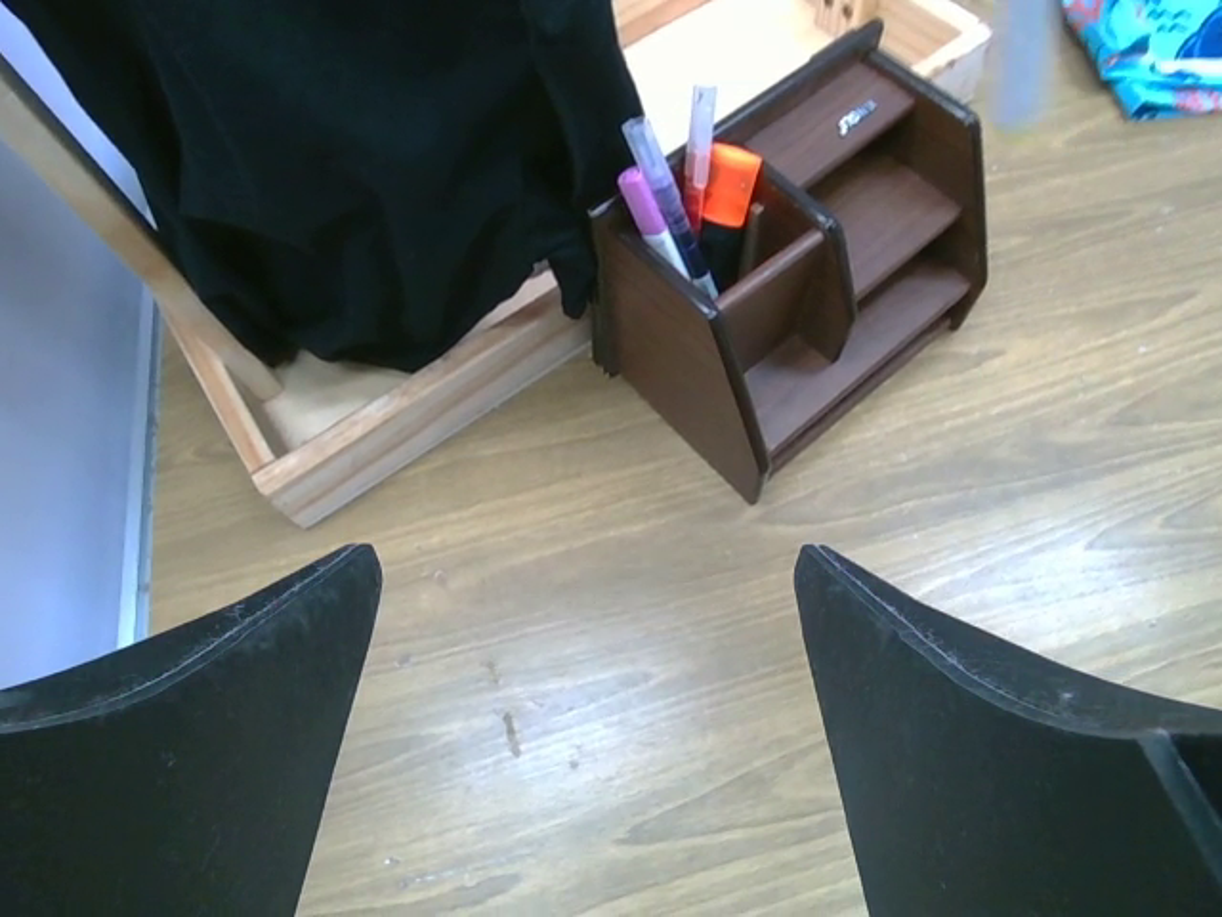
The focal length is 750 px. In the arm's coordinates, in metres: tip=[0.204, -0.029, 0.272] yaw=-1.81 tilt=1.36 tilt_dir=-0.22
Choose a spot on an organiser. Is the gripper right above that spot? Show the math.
Organiser: at (871, 262)
Where the gripper would land: (643, 744)
Gap right in the image ≈ 0.129 m
Gap up in the image ≈ 0.228 m
Image right, in the arm's axes = (cos(yaw), sin(yaw)) = (cos(-1.81), sin(-1.81)) = (-0.237, -0.972)
Image up, in the arm's axes = (-sin(yaw), cos(yaw)) = (0.972, -0.237)
Move = gap right × image right + gap up × image up = 0.129 × (-0.237, -0.972) + 0.228 × (0.972, -0.237) = (0.191, -0.179) m
Target = tip + move = (0.204, -0.029) + (0.191, -0.179) = (0.395, -0.208) m
Length of the move = √(0.191² + (-0.179)²) = 0.262 m
Lined up (within 0.02 m)? 0.262 ≥ 0.02, so no
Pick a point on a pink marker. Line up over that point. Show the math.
Pink marker: at (634, 190)
Where the gripper would land: (643, 744)
Gap right in the image ≈ 0.007 m
Gap up in the image ≈ 0.212 m
Image right, in the arm's axes = (cos(yaw), sin(yaw)) = (cos(-1.81), sin(-1.81)) = (-0.237, -0.972)
Image up, in the arm's axes = (-sin(yaw), cos(yaw)) = (0.972, -0.237)
Move = gap right × image right + gap up × image up = 0.007 × (-0.237, -0.972) + 0.212 × (0.972, -0.237) = (0.204, -0.057) m
Target = tip + move = (0.204, -0.029) + (0.204, -0.057) = (0.408, -0.086) m
Length of the move = √(0.204² + (-0.057)²) = 0.212 m
Lined up already (within 0.02 m)? 0.212 ≥ 0.02, so no
